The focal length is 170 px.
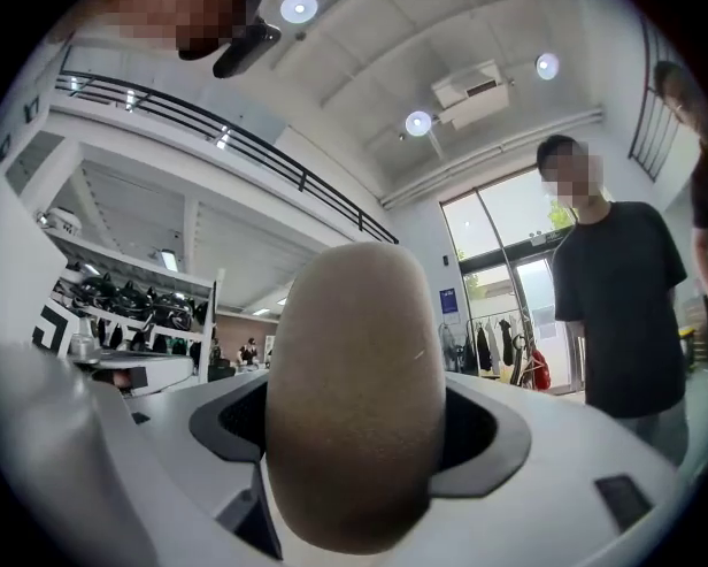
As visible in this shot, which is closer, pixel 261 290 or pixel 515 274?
pixel 515 274

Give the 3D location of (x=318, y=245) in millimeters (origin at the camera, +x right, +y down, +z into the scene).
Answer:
(-438, -474, 2118)

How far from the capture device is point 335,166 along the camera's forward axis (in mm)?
3356

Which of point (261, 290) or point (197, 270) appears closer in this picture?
point (197, 270)

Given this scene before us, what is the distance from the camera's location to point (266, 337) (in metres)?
5.358

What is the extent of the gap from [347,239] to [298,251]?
0.805 meters

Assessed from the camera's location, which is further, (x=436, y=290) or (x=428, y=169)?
(x=428, y=169)

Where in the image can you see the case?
[356, 390]

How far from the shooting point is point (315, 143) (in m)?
2.954

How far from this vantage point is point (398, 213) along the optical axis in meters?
4.430

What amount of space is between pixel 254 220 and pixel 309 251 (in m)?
1.050

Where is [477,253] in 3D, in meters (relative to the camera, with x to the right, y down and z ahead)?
(2.480, -0.610, 3.035)

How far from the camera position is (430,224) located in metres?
3.724

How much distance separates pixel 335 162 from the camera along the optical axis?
3389 mm

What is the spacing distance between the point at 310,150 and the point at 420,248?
3104 millimetres

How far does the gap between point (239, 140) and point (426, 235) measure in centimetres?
381.6

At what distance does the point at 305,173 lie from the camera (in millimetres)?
2363

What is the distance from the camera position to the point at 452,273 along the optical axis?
3117 mm
